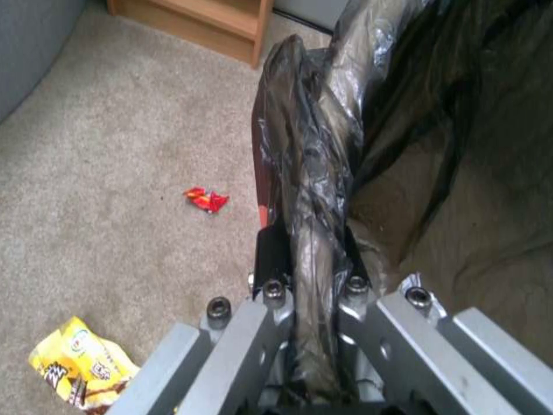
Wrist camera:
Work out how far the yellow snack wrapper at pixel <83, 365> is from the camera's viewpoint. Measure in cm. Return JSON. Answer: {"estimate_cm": 33.3}
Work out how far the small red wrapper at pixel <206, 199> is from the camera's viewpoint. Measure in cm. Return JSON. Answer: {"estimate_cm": 51.6}
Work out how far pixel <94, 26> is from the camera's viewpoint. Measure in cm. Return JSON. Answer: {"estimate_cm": 68.0}
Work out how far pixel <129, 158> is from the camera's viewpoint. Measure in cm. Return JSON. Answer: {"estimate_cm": 51.5}
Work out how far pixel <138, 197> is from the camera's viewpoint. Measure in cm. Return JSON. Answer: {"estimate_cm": 48.0}
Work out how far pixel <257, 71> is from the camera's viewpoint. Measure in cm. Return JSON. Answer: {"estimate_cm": 79.1}
